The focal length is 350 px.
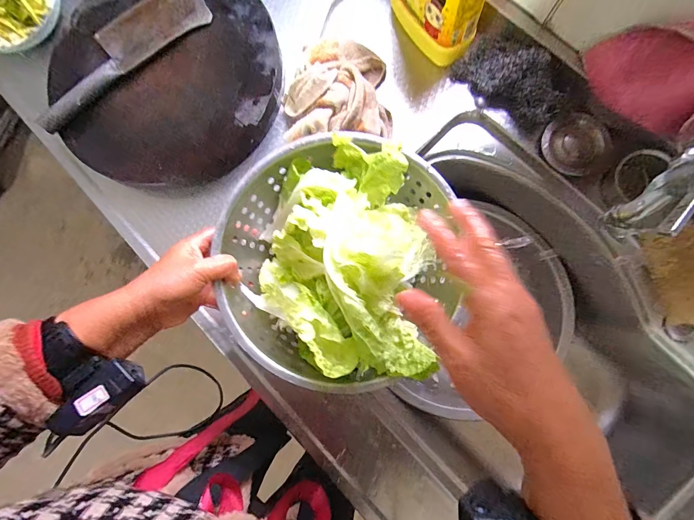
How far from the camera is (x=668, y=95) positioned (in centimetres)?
32.9

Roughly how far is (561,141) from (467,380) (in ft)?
1.285

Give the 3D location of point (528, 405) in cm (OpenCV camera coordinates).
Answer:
(10.2, 8.2, 19.5)

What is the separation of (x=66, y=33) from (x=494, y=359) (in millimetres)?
727

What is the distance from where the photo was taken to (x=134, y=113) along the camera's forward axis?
0.478 m

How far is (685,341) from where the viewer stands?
1.440 ft

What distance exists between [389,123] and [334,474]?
1.555 ft

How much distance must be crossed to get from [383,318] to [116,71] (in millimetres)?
500

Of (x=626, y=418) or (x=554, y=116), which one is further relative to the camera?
(x=626, y=418)

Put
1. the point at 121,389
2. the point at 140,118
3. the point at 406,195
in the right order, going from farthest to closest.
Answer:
1. the point at 140,118
2. the point at 406,195
3. the point at 121,389

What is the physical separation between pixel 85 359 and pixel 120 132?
1.089 feet

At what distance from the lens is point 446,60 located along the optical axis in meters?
0.476

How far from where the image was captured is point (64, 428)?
0.277 metres

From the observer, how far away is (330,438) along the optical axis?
448 millimetres

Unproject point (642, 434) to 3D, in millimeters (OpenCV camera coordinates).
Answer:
(455, 269, 533)

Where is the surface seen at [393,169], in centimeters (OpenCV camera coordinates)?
(4.8, -9.3, 35.4)

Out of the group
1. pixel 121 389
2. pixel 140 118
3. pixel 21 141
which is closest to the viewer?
pixel 121 389

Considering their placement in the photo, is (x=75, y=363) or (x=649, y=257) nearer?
(x=75, y=363)

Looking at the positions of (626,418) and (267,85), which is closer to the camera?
(267,85)

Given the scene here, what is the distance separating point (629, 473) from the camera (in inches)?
20.81

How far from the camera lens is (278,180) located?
406 mm

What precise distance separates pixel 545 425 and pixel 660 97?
0.349 metres

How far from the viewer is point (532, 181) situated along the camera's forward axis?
1.591ft
